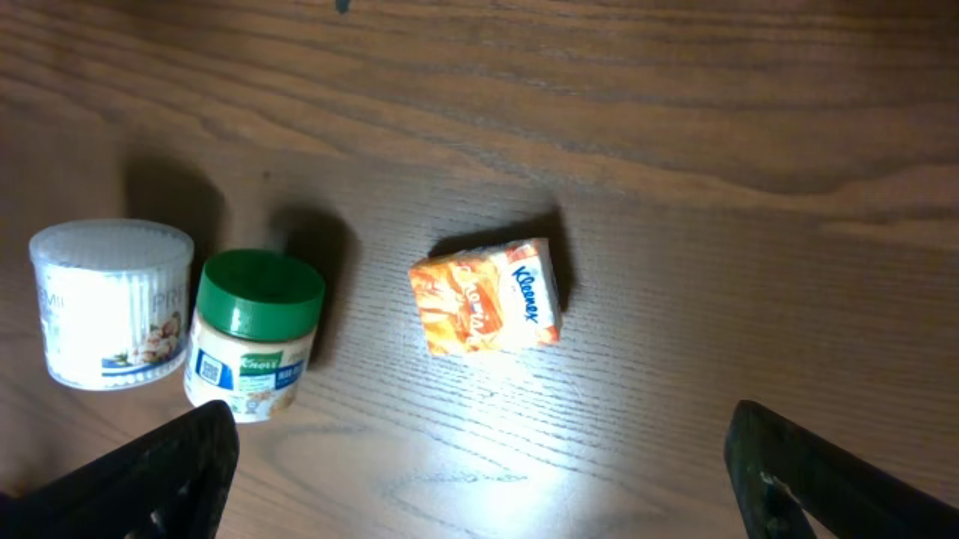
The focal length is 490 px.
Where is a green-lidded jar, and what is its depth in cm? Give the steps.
Position in the image: (261, 286)
Edge pixels: (194, 323), (308, 348)
Size in pixels = √((308 - 194)² + (348 - 323)²) = 117 px
True size ≈ 6.0 cm
Distance from the camera = focal length · true size / size in pixels = 490 · 6.0 / 117 = 25.1 cm
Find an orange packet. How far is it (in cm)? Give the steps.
Position in the image: (484, 289)
Edge pixels: (420, 311), (555, 289)
Size in pixels = √((555 - 420)² + (311 - 289)²) = 137 px
True size ≈ 7.3 cm
Distance from the camera = focal length · true size / size in pixels = 490 · 7.3 / 137 = 26.1 cm
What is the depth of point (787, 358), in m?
0.244
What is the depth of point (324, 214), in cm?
29.4
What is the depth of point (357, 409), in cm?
32.7
